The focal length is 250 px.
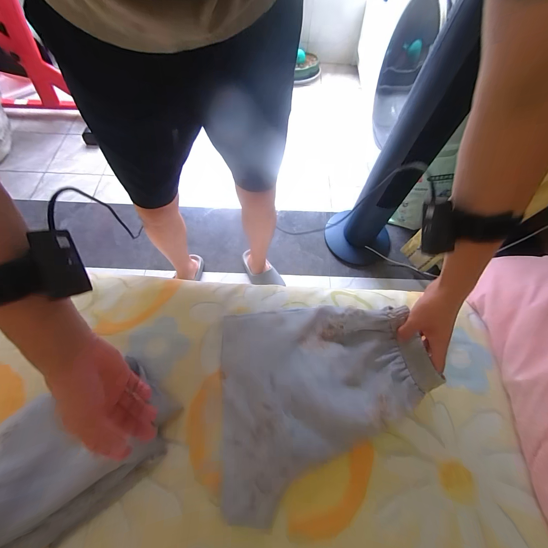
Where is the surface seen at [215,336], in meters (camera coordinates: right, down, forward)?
(-0.118, 0.126, 0.504)

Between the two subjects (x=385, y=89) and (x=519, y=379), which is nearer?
(x=519, y=379)

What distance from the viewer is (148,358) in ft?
1.553

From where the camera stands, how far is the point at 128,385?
1.150ft

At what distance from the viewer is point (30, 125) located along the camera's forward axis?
1.515m

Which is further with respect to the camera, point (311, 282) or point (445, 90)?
point (311, 282)

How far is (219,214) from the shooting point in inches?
45.82

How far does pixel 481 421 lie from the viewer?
47.9 cm

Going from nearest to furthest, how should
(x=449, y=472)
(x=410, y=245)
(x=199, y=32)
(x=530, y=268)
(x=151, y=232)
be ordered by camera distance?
1. (x=199, y=32)
2. (x=449, y=472)
3. (x=530, y=268)
4. (x=151, y=232)
5. (x=410, y=245)

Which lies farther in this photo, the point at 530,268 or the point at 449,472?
the point at 530,268

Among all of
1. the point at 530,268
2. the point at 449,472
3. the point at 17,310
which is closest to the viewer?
the point at 17,310

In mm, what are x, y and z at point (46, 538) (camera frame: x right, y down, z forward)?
(-321, 374, 353)

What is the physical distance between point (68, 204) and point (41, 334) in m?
1.198

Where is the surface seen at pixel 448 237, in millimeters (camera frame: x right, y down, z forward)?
(224, -47, 322)

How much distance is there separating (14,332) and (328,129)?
6.785 ft

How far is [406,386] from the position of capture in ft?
1.365

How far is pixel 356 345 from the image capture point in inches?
18.51

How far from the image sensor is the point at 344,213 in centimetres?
114.7

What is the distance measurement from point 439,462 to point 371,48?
193.0cm

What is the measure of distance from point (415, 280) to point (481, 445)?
70.6cm

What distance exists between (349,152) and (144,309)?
182.0cm

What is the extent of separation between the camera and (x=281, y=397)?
423 mm

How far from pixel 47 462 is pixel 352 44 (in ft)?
7.756
